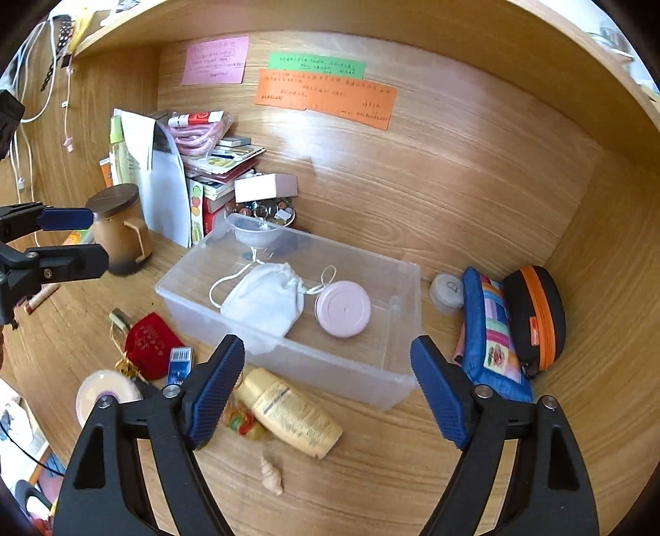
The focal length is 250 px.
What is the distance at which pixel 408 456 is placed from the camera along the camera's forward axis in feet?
0.65

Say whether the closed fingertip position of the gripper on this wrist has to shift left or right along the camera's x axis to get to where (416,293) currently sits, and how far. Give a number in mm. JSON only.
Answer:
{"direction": "right", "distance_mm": 96}

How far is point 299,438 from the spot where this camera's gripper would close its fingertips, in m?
0.12

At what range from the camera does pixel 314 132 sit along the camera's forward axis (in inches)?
12.97

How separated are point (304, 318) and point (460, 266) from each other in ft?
0.85

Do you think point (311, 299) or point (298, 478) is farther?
point (311, 299)

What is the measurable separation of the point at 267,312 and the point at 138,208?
0.23 metres

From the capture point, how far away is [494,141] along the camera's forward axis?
24.6 cm

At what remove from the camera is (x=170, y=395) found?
0.07 meters

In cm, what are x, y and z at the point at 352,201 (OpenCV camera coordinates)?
(4.0, -11.0, 37.5)

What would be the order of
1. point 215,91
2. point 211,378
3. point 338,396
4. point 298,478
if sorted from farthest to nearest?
point 215,91 > point 338,396 > point 298,478 > point 211,378

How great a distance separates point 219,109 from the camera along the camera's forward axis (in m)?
0.34

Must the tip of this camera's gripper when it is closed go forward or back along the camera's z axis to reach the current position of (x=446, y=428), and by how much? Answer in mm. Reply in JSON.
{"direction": "back", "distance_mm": 64}

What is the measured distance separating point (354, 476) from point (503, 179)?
1.295ft

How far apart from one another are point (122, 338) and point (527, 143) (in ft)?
1.87

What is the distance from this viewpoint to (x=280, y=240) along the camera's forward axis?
12.96 inches

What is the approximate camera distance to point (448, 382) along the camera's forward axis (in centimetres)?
7.4

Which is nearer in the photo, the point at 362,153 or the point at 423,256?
the point at 362,153

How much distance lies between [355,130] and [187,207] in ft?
0.86

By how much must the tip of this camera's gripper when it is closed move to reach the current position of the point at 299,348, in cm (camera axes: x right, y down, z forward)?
(-2.2, 2.2, 6.6)

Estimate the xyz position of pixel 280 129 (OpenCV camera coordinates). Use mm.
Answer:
(-70, -223, 341)

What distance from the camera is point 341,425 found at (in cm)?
21.7

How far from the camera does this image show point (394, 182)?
337mm

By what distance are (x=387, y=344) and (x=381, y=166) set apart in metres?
0.24

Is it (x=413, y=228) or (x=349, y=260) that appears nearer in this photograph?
(x=349, y=260)

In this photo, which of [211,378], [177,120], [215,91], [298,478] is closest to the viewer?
[211,378]

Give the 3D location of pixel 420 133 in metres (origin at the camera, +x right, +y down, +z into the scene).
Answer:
(0.125, -0.186, 0.282)
